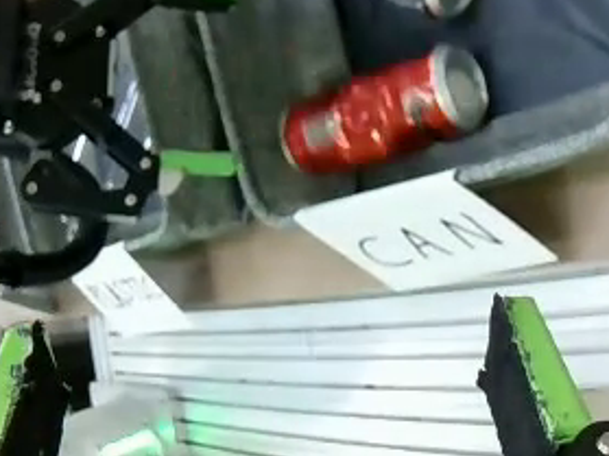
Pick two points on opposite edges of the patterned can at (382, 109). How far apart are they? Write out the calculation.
Physical span ≈ 5.0 cm
Endpoints: (369, 76), (399, 153)
Span in pixels = √((399 − 369)² + (153 − 76)²) = 83 px
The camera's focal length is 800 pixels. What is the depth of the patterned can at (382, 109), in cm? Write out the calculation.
Depth = focal length × physical span ÷ span in pixels = 800 × 5.0 ÷ 83 = 48.2 cm
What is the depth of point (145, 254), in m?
0.743
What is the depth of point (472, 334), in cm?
64.7
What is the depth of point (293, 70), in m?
0.555
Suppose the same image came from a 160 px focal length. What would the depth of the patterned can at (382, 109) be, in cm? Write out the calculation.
Depth = focal length × physical span ÷ span in pixels = 160 × 5.0 ÷ 83 = 9.6 cm
